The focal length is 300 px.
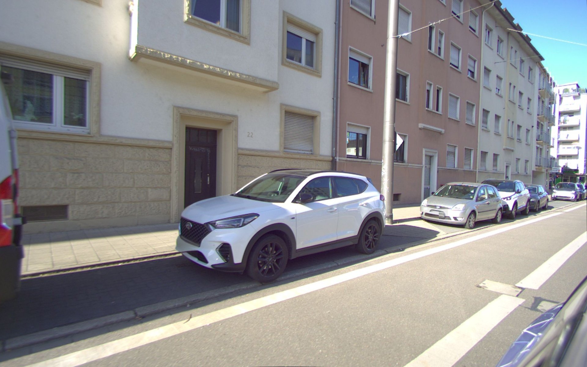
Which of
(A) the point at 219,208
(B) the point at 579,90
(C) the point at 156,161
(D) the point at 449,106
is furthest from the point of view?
(B) the point at 579,90

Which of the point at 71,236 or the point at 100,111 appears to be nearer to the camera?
the point at 71,236

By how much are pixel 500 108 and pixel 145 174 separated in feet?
90.0

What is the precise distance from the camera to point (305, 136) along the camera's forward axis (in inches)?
448

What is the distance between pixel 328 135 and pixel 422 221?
4.57 meters

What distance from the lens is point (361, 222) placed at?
5.96 m

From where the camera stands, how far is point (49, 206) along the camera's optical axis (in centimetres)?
660

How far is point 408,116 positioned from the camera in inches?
622

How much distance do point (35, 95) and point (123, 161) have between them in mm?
2200

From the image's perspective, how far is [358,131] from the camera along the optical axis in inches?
530

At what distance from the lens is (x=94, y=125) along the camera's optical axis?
695 centimetres

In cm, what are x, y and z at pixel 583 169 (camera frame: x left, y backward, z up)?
(-5694, -5877, 190)

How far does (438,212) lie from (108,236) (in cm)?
954

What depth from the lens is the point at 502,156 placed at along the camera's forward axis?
84.1 feet

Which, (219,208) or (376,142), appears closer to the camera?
(219,208)

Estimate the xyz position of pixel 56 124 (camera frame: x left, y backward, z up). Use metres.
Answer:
(5.15, -6.71, 1.19)

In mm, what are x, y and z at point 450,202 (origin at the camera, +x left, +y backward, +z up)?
(-5305, -10029, -697)

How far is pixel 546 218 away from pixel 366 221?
11.5 m

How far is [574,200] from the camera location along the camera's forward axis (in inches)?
952

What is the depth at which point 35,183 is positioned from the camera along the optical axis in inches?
251

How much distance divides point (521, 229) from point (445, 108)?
1036cm

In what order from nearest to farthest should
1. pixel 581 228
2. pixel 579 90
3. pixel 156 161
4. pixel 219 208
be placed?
pixel 219 208, pixel 156 161, pixel 581 228, pixel 579 90

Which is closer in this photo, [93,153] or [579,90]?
[93,153]
